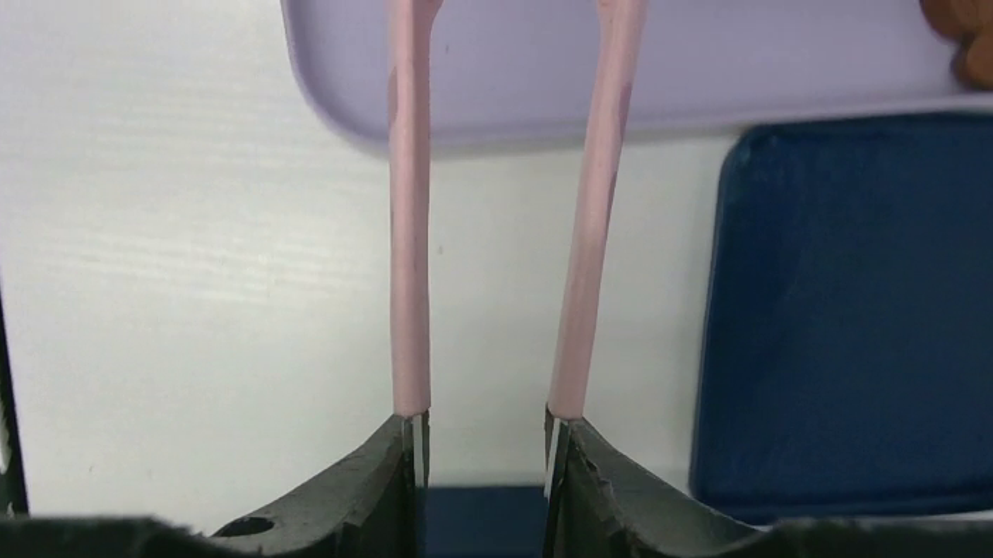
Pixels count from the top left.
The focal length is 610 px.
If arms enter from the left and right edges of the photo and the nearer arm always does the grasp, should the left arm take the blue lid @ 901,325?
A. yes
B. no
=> B
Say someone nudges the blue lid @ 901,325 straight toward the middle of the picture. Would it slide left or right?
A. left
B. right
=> A
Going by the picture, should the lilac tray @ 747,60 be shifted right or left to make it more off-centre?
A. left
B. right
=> B
